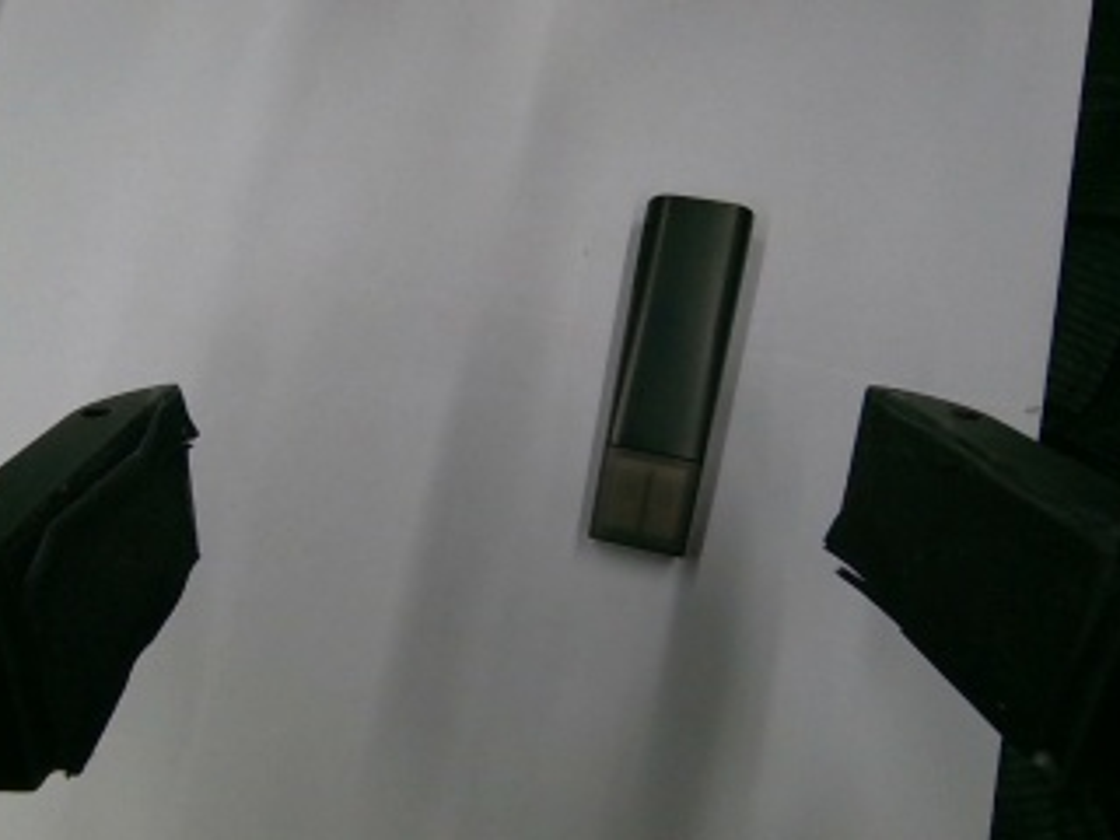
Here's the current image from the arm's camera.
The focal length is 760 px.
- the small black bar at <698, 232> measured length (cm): 6.1
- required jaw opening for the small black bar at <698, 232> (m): 0.016
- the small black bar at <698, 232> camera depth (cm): 13.1
